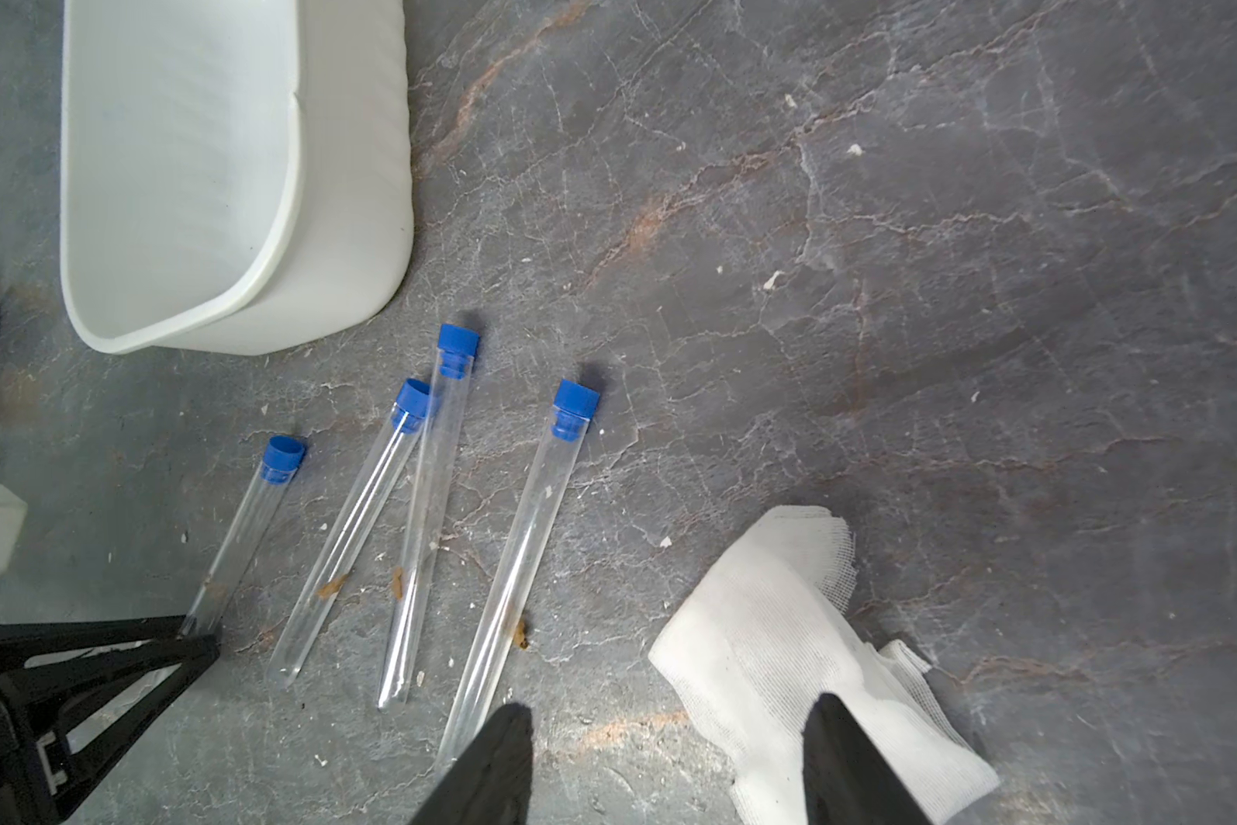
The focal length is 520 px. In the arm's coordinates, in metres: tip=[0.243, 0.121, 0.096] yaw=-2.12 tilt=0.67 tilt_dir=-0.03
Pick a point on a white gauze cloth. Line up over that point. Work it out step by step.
White gauze cloth: at (767, 610)
Spot straight below the gripper: (744, 655)
Offset right in the image ≈ 0.008 m
Offset up in the image ≈ 0.013 m
Image right, in the arm's axes = (cos(yaw), sin(yaw)) = (cos(-2.12), sin(-2.12)) = (-0.522, -0.853)
Image up, in the arm's axes = (-sin(yaw), cos(yaw)) = (0.853, -0.522)
Move = offset right · image right + offset up · image up = 0.008 · (-0.522, -0.853) + 0.013 · (0.853, -0.522) = (0.007, -0.014) m
Goal = tip + move = (0.243, 0.121) + (0.007, -0.014) = (0.250, 0.107) m
Length of the move = √(0.007² + (-0.014)²) = 0.016 m
Lined up already (within 0.02 m)? 0.016 < 0.02, so yes
